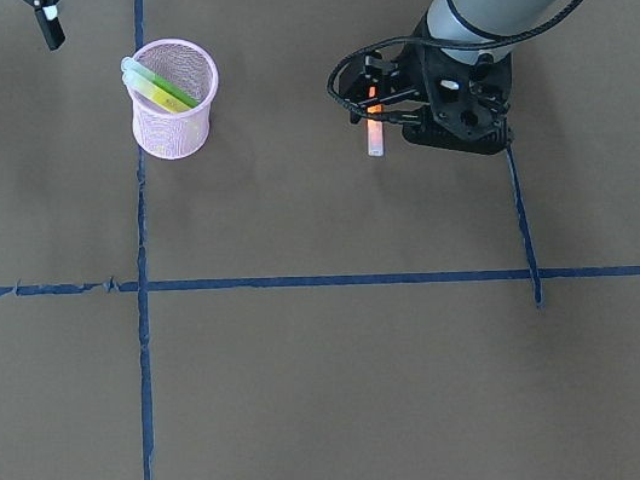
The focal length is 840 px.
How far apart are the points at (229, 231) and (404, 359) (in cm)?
21.5
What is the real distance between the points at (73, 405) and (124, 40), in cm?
41.0
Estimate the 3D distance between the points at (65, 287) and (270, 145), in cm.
26.6
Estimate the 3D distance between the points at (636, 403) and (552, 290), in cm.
12.9
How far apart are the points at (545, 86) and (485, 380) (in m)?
0.356
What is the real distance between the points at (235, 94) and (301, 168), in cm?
11.4
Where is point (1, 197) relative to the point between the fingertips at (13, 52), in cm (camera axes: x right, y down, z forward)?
-4.4, 12.9, 13.9
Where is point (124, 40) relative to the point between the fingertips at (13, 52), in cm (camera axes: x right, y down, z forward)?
7.6, -4.9, 22.0
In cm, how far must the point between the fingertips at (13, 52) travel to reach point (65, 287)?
24.2
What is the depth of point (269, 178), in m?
0.889
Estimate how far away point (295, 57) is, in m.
0.958
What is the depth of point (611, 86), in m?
0.959
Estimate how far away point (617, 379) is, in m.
0.815
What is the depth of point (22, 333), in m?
0.811
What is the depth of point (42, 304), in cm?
82.1
